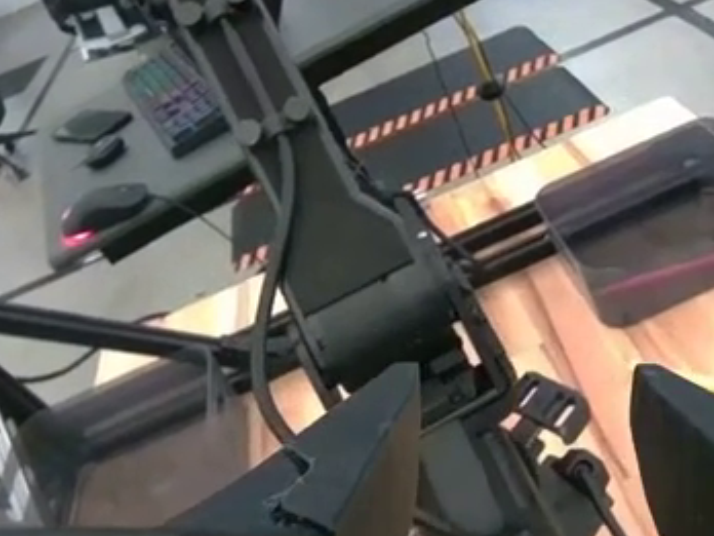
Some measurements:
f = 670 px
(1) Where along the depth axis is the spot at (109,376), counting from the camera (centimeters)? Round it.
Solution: 78
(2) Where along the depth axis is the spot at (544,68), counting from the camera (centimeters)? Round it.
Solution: 275
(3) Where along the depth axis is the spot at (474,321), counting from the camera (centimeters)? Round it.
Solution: 30
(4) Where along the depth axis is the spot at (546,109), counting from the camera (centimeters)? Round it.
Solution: 250
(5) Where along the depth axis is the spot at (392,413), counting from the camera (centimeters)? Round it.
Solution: 8
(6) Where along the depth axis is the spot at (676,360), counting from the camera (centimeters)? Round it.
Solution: 51
